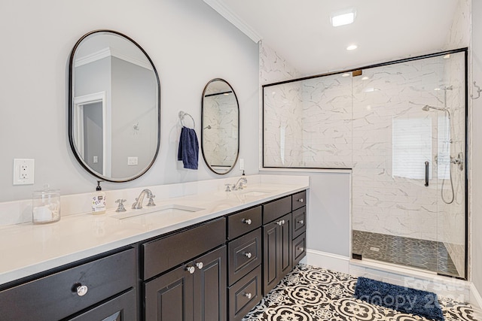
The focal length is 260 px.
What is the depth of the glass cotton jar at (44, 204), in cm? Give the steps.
Edge pixels: (46, 188), (46, 223)
True size ~ 15.6 cm
Size in the image = 223 - 188 = 35 px
Depth = focal length * true size / size in the image = 260 * 15.6 / 35 = 115.9 cm
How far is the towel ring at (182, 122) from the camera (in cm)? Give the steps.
Edge pixels: (179, 110), (194, 129)
True size ~ 19.0 cm
Size in the image = sqrt((194 - 179)**2 + (129 - 110)**2) = 24 px
Depth = focal length * true size / size in the image = 260 * 19.0 / 24 = 205.8 cm
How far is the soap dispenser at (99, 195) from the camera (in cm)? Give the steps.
Edge pixels: (98, 180), (98, 214)
True size ~ 17.6 cm
Size in the image = 214 - 180 = 34 px
Depth = focal length * true size / size in the image = 260 * 17.6 / 34 = 134.6 cm
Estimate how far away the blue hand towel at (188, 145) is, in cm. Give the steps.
Edge pixels: (189, 127), (187, 169)
True size ~ 31.2 cm
Size in the image = sqrt((189 - 187)**2 + (169 - 127)**2) = 42 px
Depth = focal length * true size / size in the image = 260 * 31.2 / 42 = 193.1 cm
